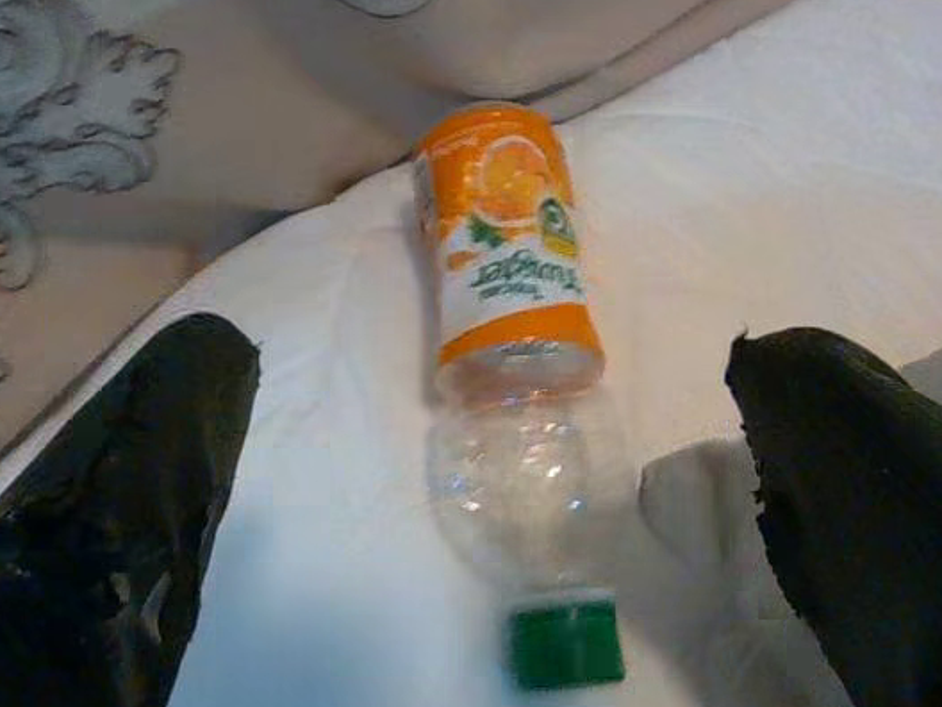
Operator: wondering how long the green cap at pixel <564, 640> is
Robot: 0.032 meters.
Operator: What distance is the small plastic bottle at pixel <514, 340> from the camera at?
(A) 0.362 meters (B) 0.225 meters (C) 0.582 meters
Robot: B
